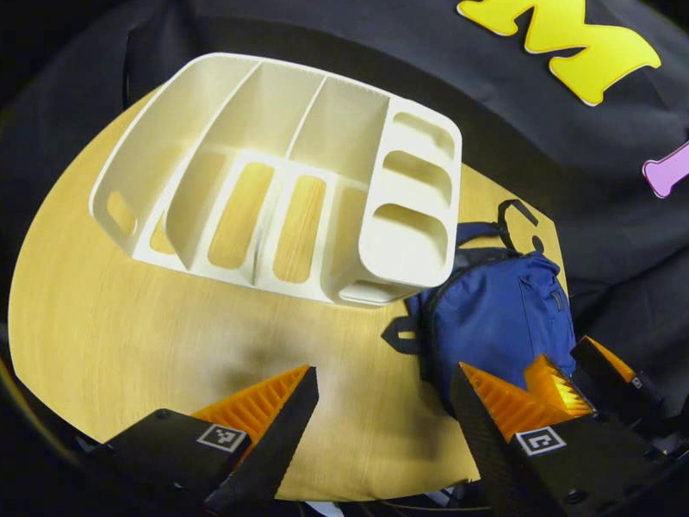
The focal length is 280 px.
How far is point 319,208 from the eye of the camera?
37.1 cm

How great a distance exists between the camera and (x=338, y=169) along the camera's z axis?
1.268 ft

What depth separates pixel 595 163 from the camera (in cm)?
38.3

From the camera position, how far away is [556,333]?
32.3 cm

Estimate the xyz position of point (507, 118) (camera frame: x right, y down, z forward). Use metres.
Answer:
(0.308, -0.320, 0.402)

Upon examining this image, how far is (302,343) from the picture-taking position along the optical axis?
299 millimetres

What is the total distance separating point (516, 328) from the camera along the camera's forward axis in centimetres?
30.9

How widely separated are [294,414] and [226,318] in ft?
0.659

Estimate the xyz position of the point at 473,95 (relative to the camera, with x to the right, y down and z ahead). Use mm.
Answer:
(224, -351, 382)

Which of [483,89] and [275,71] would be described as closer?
[275,71]

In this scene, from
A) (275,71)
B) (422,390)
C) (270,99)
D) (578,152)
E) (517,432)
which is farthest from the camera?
(578,152)

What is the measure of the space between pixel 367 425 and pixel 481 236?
0.399 meters

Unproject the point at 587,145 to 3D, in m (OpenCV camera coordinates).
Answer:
(0.502, -0.285, 0.358)

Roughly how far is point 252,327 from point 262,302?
0.033 metres

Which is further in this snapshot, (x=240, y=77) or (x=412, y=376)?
(x=412, y=376)

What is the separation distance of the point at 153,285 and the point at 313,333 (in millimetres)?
203

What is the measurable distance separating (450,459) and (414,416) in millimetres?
120

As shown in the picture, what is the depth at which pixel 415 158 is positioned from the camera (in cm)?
25.4

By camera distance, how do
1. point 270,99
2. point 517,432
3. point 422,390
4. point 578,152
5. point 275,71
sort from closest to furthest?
point 517,432, point 275,71, point 270,99, point 422,390, point 578,152

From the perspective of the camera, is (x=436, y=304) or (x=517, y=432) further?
(x=436, y=304)

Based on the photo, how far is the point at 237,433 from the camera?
0.230ft

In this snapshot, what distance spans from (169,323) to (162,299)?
0.103 ft

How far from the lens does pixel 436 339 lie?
1.018ft
